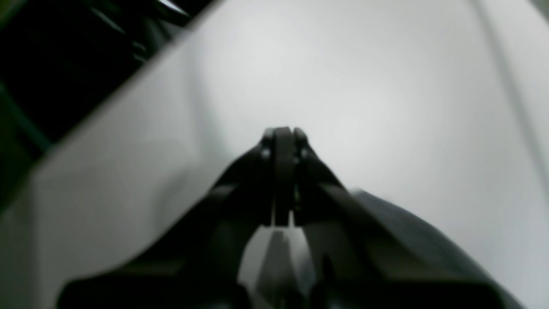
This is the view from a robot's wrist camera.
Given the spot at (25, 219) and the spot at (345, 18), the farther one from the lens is the spot at (345, 18).
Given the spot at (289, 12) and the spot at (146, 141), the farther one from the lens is the spot at (289, 12).
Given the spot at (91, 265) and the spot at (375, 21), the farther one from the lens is the spot at (375, 21).
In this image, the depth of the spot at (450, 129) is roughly 219 mm.
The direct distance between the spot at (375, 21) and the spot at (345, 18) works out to 32 mm.
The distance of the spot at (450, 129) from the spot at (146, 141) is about 275 mm.
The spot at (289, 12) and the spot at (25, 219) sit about 289 mm from each other.
